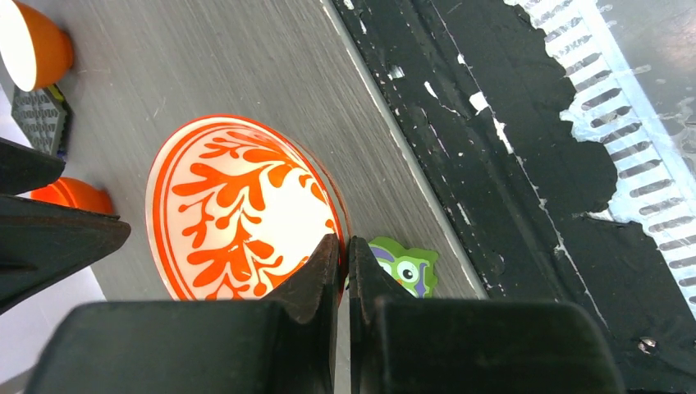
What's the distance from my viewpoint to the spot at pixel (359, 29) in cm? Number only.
26.0
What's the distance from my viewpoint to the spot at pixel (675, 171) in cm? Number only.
18.2
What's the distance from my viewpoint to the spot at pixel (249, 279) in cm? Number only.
20.3
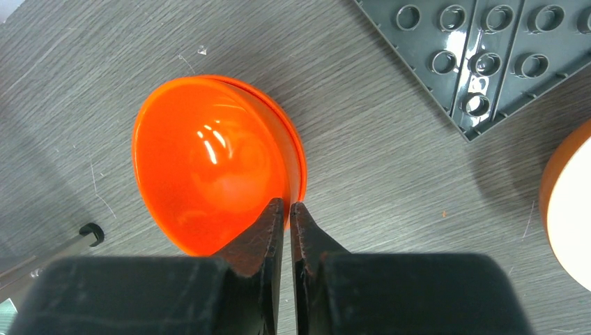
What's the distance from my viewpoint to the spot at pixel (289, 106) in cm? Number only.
21.9
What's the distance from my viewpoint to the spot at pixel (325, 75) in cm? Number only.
20.7
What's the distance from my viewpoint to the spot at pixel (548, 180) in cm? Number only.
15.9
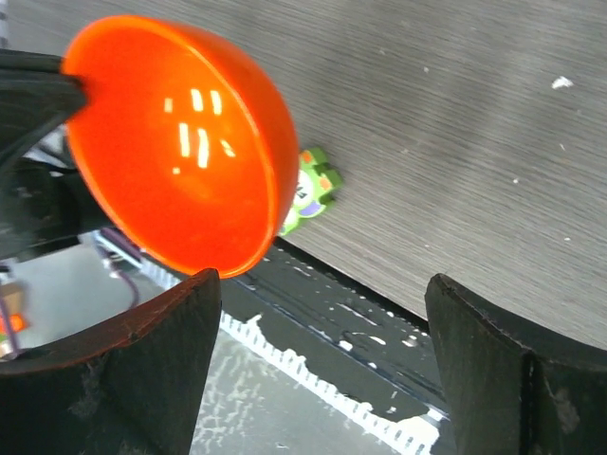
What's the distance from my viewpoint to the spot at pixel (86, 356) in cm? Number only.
7.4
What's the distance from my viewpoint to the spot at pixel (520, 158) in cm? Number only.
25.4
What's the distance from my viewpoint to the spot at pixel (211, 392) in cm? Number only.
49.0
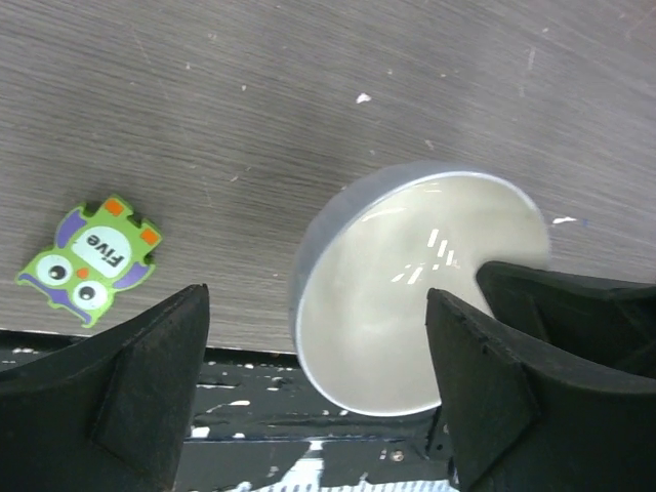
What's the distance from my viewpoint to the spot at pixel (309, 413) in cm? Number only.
34.6
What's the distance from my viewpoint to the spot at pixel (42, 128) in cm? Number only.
23.8
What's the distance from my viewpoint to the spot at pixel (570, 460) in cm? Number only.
6.5
